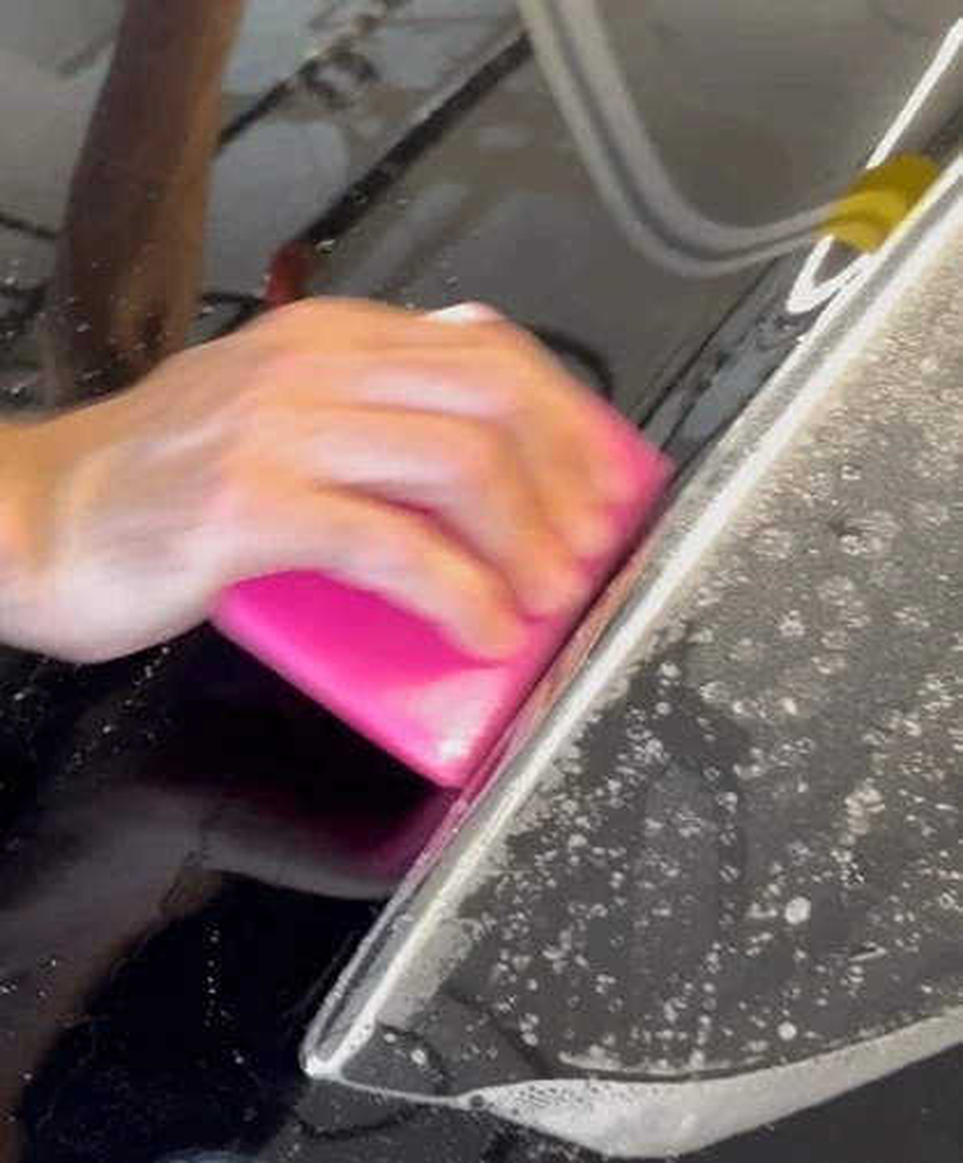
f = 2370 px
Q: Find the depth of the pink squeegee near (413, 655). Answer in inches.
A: 25.5
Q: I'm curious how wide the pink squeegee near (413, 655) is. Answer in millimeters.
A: 115
